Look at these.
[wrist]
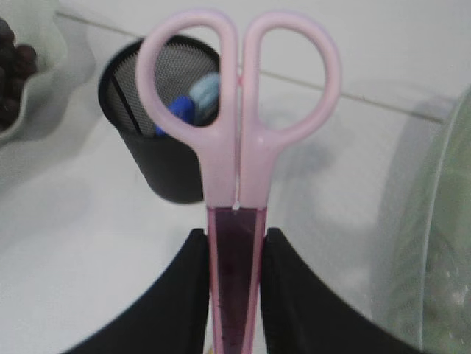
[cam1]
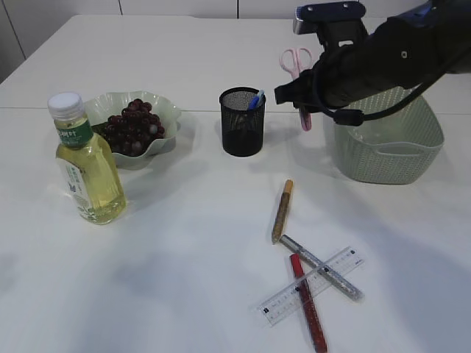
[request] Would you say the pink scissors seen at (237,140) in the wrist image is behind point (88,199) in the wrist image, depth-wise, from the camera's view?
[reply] no
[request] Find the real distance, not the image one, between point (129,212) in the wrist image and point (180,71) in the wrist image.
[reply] Measured point to point, point (129,212) in the wrist image and point (180,71) in the wrist image are 12.2 cm apart.
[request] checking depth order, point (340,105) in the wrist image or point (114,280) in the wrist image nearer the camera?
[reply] Looking at point (340,105) in the wrist image and point (114,280) in the wrist image, the camera sits closer to point (114,280) in the wrist image.
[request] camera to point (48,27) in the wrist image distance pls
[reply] The depth of point (48,27) in the wrist image is 33.8 cm.
